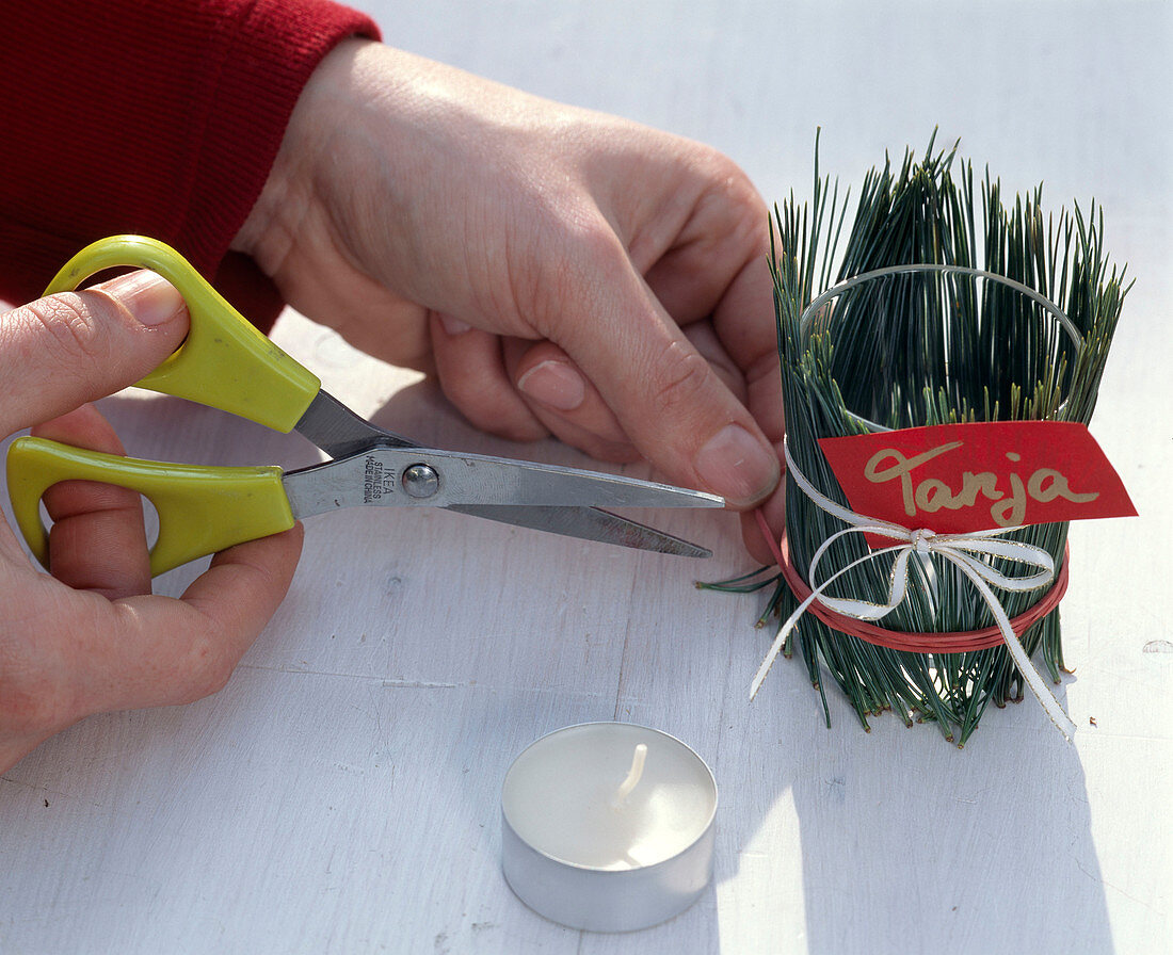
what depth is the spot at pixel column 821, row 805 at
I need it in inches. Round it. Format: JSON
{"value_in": 12}

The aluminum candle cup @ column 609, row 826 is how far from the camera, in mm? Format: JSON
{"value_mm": 300}

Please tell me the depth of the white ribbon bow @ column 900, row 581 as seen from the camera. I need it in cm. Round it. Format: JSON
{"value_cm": 30}

